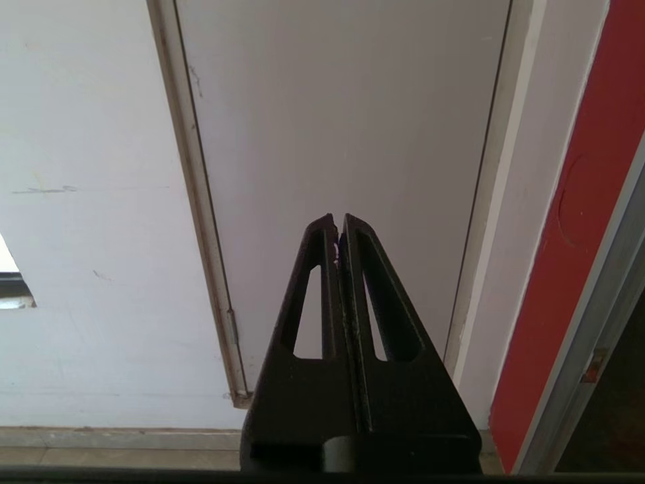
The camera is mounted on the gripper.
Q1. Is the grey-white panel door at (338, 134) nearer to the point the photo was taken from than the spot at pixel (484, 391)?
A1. Yes.

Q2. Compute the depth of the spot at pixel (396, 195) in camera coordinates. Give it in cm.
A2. 84.4 cm.

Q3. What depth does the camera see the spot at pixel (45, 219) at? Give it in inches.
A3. 33.1 in.

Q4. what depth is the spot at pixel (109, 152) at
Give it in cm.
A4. 76.5 cm.

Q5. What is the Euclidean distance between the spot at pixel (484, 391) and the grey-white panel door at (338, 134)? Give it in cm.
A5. 74.9 cm.

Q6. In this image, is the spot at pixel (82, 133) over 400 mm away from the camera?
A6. Yes.

